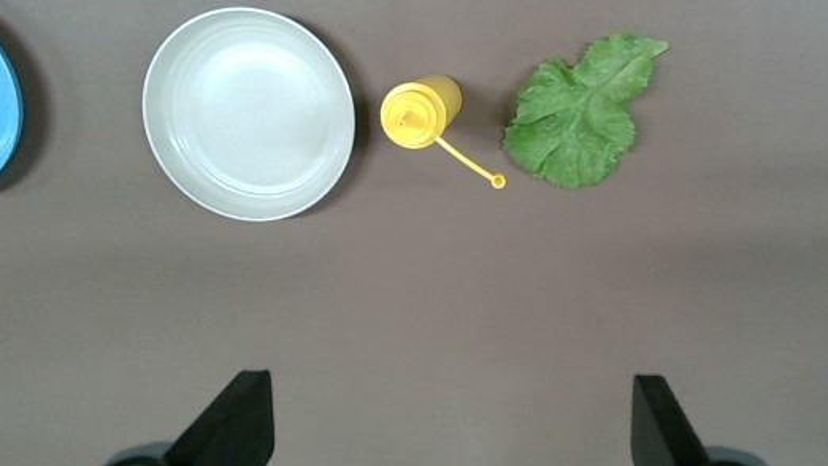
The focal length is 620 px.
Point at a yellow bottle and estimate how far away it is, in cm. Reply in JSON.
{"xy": [419, 108], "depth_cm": 43.5}
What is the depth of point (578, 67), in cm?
56.6
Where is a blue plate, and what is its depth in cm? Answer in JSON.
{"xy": [3, 84], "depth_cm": 57.6}
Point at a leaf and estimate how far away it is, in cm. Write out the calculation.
Location: (570, 130)
Edge pixels: (552, 182), (604, 38)
Size in the image = sqrt((604 - 552)^2 + (182 - 38)^2) = 153 px
Real size ≈ 14.4 cm
Distance from the camera = focal length * real size / size in the image = 620 * 14.4 / 153 = 58.4 cm
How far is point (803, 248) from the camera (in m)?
0.599
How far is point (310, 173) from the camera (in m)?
0.590
